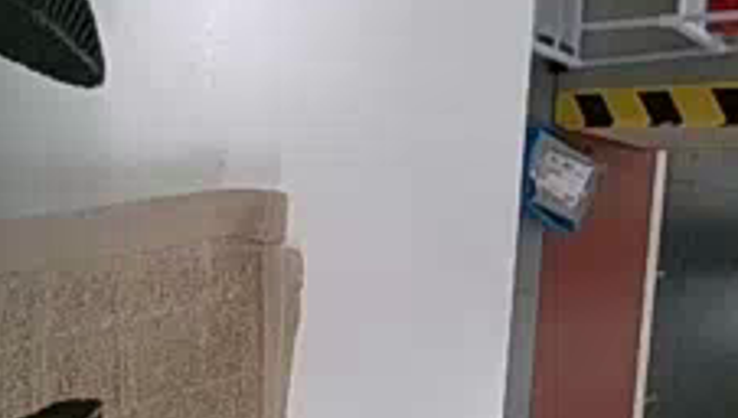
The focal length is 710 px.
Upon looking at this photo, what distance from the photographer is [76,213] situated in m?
0.21

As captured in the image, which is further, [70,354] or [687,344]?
[687,344]

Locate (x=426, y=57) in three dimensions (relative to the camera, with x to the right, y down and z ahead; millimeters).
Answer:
(28, -73, 346)

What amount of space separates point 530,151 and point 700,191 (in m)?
1.75

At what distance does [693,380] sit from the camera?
3360 mm

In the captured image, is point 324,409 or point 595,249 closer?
point 324,409

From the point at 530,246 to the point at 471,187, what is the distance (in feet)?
5.83

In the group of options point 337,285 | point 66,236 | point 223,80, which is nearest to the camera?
point 66,236

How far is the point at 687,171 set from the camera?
122.17 inches

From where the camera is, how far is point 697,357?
3.37m

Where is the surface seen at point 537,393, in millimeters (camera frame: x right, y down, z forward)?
(541, 596, 2248)

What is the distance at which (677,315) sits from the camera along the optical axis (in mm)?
3130

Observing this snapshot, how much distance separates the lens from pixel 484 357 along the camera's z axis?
40.1cm

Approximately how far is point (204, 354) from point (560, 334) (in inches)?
87.74

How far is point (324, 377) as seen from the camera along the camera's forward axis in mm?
309

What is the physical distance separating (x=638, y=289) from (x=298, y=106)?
2.71 metres

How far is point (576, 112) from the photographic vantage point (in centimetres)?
206.5

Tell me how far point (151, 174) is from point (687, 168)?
10.563 feet

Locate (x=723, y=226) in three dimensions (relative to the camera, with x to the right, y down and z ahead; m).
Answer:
(1.790, 0.093, 3.550)

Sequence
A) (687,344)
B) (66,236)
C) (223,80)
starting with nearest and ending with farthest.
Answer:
(66,236) < (223,80) < (687,344)

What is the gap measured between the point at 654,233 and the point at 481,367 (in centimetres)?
263.1

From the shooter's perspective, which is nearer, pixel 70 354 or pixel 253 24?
pixel 70 354

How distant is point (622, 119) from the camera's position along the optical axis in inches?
77.91
